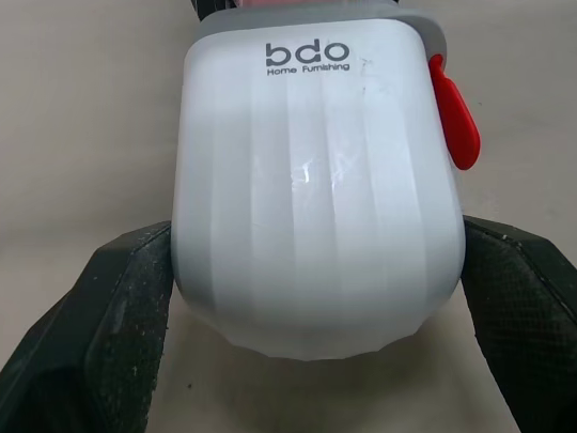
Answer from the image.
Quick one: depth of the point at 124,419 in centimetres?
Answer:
6.6 cm.
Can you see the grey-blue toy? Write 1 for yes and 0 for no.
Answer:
0
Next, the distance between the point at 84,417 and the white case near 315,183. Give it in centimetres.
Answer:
5.2 cm.
